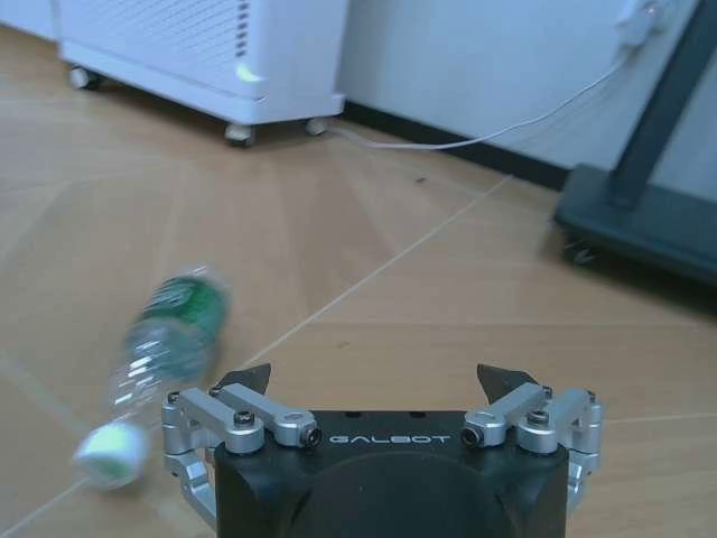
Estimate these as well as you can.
What distance is point (401, 25) from the camera at, in cm? Roughly 108.9 cm from the viewpoint.
the depth at point (45, 107), in cm? Looks like 84.0 cm.
When you look at this photo, can you tell me which of the two, point (81, 438) or point (487, 182), is positioned farther away from the camera that took it? Point (487, 182) is deeper.
I need to know: is point (154, 262) nearer the camera than point (538, 16) is? True or false? true
Given 20 cm, is point (90, 428) nearer the camera than that? True or false? false
